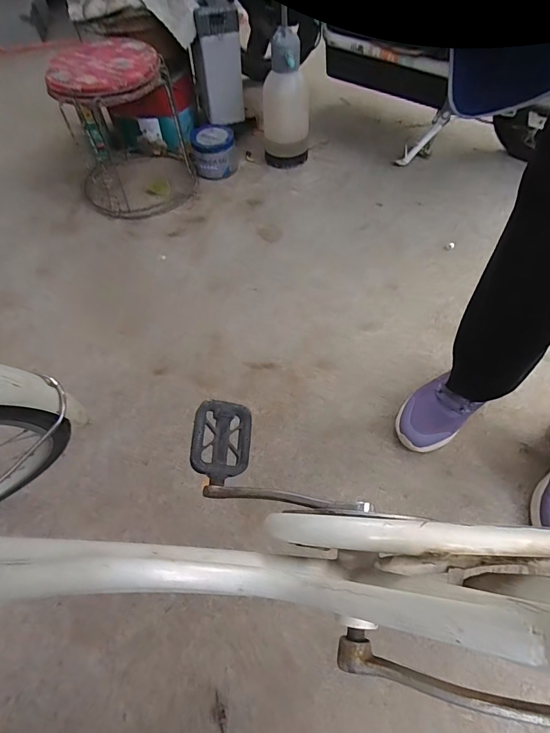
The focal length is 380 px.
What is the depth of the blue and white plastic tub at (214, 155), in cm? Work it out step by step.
Edge pixels: (213, 125), (213, 180)
Real size ≈ 16.2 cm
Size in the image = 180 - 125 = 55 px
Depth = focal length * real size / size in the image = 380 * 16.2 / 55 = 111.9 cm
